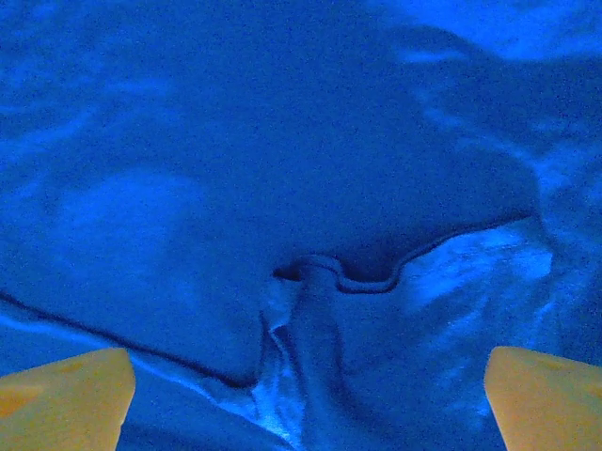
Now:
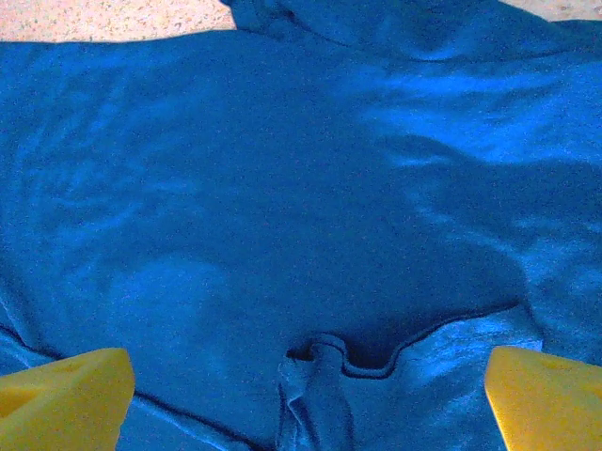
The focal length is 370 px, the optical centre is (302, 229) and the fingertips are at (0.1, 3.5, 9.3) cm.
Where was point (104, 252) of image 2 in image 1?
[52, 166]
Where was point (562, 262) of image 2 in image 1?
[579, 169]
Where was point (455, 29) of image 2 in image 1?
out of view
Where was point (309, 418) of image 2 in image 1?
[294, 347]
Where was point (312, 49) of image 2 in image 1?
out of view
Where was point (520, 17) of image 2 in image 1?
out of view
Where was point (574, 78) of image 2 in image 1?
out of view
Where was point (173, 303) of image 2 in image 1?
[137, 224]
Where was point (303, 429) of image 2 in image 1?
[286, 359]
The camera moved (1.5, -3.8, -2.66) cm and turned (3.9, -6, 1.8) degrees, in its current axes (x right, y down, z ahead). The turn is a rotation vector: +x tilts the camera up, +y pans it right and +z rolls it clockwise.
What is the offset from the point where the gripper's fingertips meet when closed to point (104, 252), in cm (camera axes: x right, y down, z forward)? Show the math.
Match in image 1: (52, 166)
Lens distortion: small
With the camera's turn undone = (52, 166) rotated by (-3.9, 6, -1.8) degrees = (105, 201)
Disparity in y = 201 − 252 = -51 px
Pixels from centre = 201 − 229 = -28 px
Depth = (focal length × move down − pixels from centre × move ahead) / disparity = (370 × (-3.8) − (-28) × (-2.66)) / (-51) = (-1406 − 74.48) / (-51) = -1480.48 / (-51) = 29.0 cm
Right of the camera ≈ -15.7 cm
Down from the camera ≈ 1.8 cm
Offset = (right, down, depth) − fingertips = (-15.7, 1.8, 29.0) − (0.1, 3.5, 9.3) = (-15.8, -1.7, 19.7) cm
Between the fingers? no
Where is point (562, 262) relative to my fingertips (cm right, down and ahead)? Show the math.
Match in image 1: (579, 169)
Lens distortion: small
With the camera's turn undone = (579, 169) rotated by (-3.9, 6, -1.8) degrees = (640, 180)
Disparity in y = 180 − 262 = -82 px
Pixels from centre = 180 − 229 = -49 px
Depth = (focal length × move down − pixels from centre × move ahead) / disparity = (370 × (-3.8) − (-49) × (-2.66)) / (-82) = (-1406 − 130.34) / (-82) = -1536.34 / (-82) = 18.7 cm
Right of the camera ≈ 13.3 cm
Down from the camera ≈ 1.7 cm
Offset = (right, down, depth) − fingertips = (13.3, 1.7, 18.7) − (0.1, 3.5, 9.3) = (13.2, -1.8, 9.4) cm
Between the fingers? no
